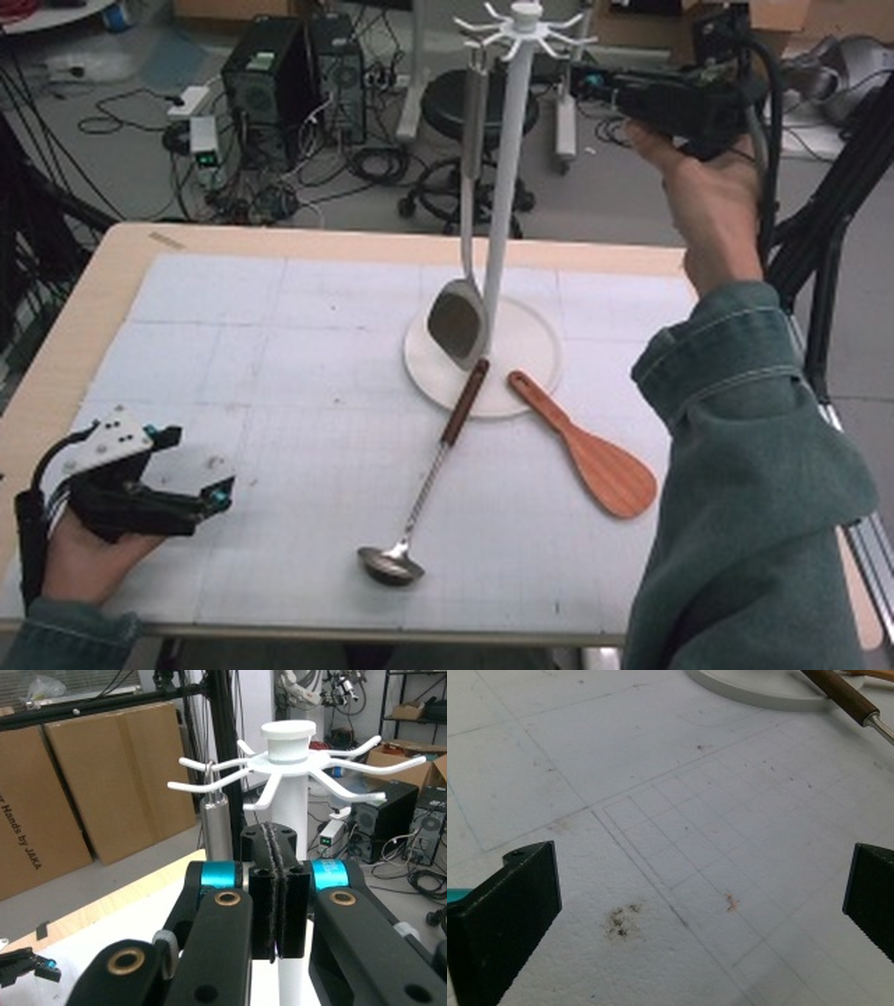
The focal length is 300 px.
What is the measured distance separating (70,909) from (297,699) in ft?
8.259

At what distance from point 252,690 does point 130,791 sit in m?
1.238

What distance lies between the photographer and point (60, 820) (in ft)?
6.231

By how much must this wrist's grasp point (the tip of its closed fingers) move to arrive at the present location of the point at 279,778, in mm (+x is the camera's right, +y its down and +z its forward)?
(10, -31, 15)

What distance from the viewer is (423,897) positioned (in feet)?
4.747

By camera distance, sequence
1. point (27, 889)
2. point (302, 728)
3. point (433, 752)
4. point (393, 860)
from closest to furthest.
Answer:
point (302, 728) → point (393, 860) → point (27, 889) → point (433, 752)

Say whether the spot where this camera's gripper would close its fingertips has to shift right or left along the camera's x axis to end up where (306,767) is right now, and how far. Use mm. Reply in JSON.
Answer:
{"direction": "right", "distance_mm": 24}

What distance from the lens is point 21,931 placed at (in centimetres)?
162.4

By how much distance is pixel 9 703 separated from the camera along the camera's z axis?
7.044 feet

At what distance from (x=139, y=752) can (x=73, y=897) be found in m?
0.961

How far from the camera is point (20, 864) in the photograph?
1844 millimetres

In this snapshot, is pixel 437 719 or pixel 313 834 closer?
pixel 313 834

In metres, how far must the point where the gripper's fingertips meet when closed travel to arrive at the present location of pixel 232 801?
1.521

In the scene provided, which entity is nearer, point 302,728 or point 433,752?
point 302,728

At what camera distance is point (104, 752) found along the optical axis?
1.802m

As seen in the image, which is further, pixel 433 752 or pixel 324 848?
pixel 433 752

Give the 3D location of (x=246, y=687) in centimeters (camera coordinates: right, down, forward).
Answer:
(17.8, -114.8, 230.6)

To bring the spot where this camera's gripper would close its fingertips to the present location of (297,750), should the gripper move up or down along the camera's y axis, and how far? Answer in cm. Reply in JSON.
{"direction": "up", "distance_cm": 4.5}

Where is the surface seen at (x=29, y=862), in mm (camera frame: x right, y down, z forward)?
(-1167, 148, 1871)

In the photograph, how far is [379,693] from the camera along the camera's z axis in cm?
287.3

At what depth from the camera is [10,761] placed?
1643 mm

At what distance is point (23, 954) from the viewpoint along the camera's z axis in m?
0.482

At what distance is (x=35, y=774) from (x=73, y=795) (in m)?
0.217

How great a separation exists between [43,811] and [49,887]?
480mm

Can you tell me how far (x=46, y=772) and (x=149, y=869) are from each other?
806mm

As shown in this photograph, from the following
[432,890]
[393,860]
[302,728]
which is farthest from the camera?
[393,860]

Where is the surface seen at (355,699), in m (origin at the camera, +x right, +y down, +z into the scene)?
(1.234, -1.286, 2.773)
